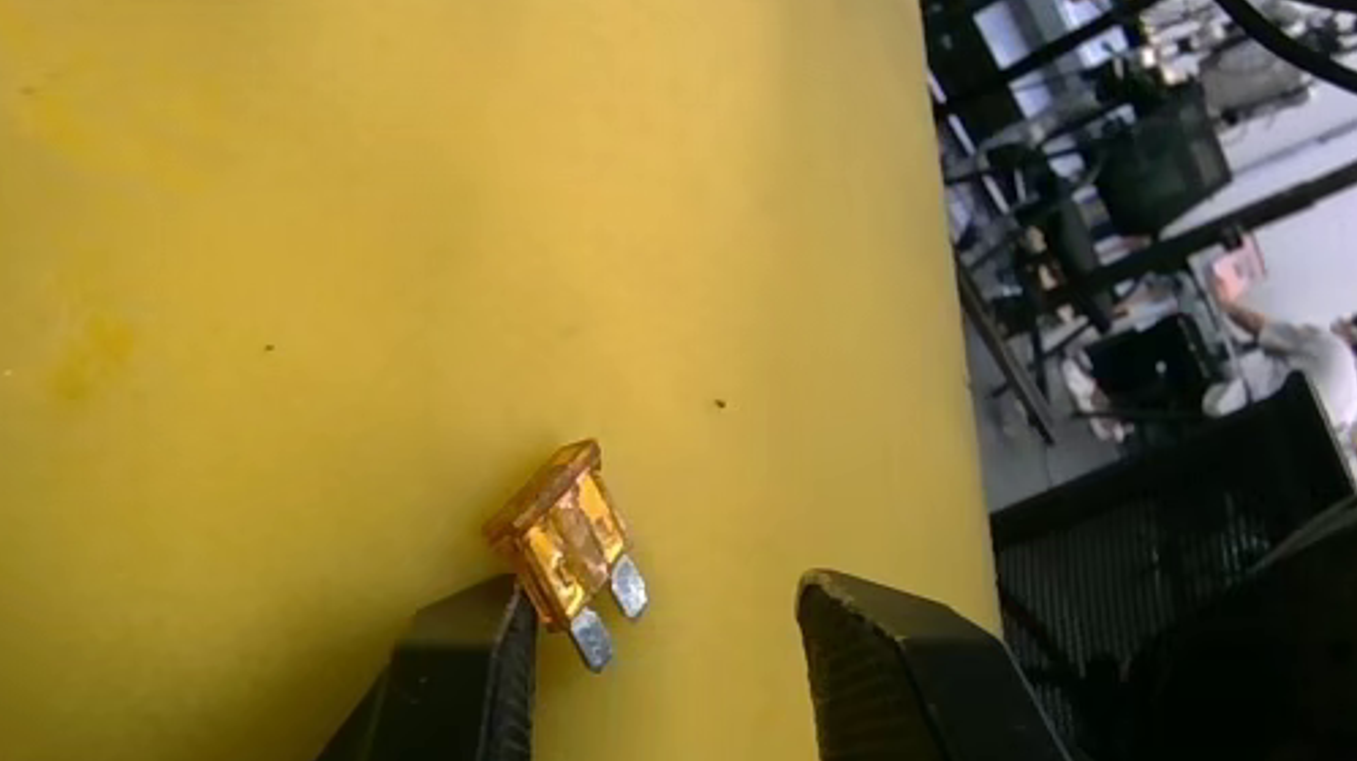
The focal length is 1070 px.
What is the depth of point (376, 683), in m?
0.080
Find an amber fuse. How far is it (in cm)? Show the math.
Position in the image: (569, 550)
Opposite edges: (533, 475), (628, 618)
Apparent span = sqrt((628 - 533)^2 + (618 - 475)^2) = 172 px
Physical span ≈ 1.7 cm
Distance = focal length * physical span / apparent span = 1070 * 1.7 / 172 = 10.6 cm
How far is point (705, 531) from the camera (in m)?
0.125
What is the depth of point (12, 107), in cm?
7.6
